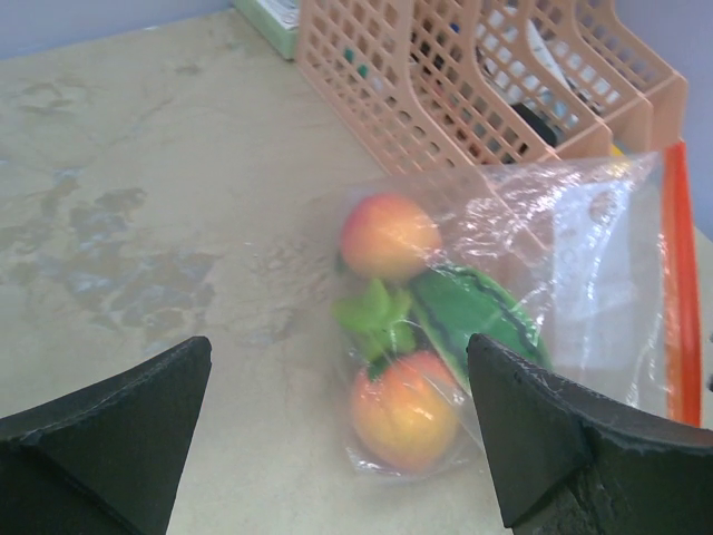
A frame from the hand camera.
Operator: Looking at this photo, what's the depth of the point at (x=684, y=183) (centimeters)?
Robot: 28 cm or so.
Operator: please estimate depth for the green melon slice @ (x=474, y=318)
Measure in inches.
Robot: I'd estimate 12 in.
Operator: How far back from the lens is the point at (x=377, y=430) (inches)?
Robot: About 11 in from the camera.
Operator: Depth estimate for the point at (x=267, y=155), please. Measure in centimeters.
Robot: Looks like 41 cm.
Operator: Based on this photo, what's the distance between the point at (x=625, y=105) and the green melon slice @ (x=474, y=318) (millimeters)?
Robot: About 329 mm.
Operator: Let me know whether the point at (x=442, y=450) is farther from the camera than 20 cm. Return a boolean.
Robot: True
